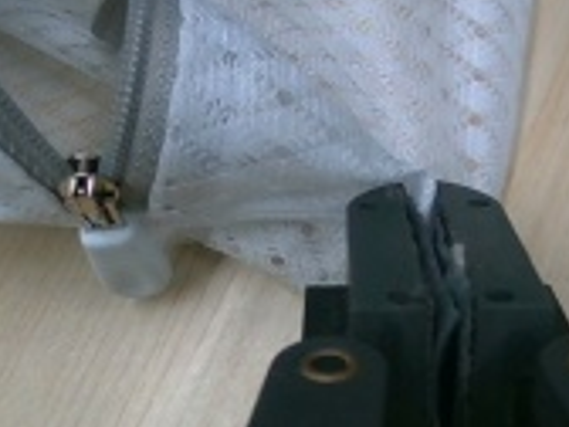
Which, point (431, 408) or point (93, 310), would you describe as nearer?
point (431, 408)

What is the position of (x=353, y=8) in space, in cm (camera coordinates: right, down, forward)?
(1.2, -3.4, 11.9)

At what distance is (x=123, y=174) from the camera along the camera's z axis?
10.0 centimetres

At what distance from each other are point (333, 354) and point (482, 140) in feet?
0.141

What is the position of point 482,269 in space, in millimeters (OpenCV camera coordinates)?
(22, 6, 79)

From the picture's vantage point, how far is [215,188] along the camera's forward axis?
0.327 feet

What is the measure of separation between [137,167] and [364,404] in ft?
0.165

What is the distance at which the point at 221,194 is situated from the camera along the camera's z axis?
10.0 cm

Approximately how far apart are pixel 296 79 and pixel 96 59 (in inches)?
1.67

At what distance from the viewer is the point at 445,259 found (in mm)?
86

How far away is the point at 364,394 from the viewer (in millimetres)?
65

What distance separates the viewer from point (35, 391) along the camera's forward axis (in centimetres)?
12.0

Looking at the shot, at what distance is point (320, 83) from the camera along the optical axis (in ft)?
0.358

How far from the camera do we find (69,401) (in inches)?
4.64

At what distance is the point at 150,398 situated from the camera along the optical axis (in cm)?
11.6

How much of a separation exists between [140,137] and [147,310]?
2.4 cm

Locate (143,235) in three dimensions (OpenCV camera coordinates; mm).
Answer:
(-18, 3, 100)

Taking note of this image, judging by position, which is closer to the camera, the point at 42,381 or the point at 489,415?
the point at 489,415

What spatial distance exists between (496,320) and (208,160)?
1.75 inches

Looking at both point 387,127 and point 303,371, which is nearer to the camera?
point 303,371
